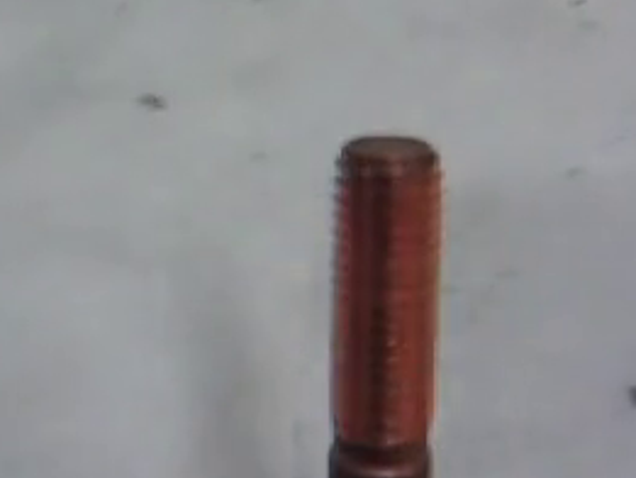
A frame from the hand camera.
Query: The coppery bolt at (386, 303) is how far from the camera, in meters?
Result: 0.103 m
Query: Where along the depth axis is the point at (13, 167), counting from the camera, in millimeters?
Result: 165 mm
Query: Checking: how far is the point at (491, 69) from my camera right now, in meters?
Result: 0.172 m
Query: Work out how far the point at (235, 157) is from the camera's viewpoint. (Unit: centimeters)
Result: 16.9 cm
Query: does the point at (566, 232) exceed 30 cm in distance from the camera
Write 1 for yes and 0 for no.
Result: 0
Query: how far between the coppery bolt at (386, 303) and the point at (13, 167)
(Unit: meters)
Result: 0.080 m
